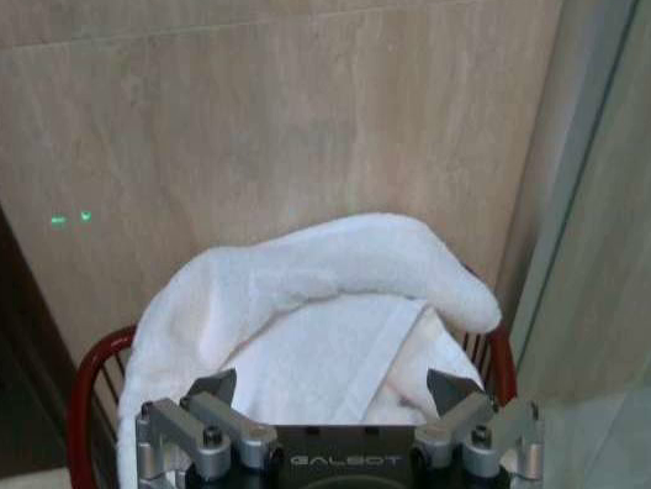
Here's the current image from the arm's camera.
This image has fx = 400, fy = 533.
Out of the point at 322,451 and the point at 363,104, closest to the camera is the point at 322,451.
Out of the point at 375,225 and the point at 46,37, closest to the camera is the point at 46,37.
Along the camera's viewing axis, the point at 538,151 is 35.9 cm out.
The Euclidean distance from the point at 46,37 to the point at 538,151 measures 39.8 cm.
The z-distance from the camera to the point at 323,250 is 35.7 cm.
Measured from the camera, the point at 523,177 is 37.4 cm away.
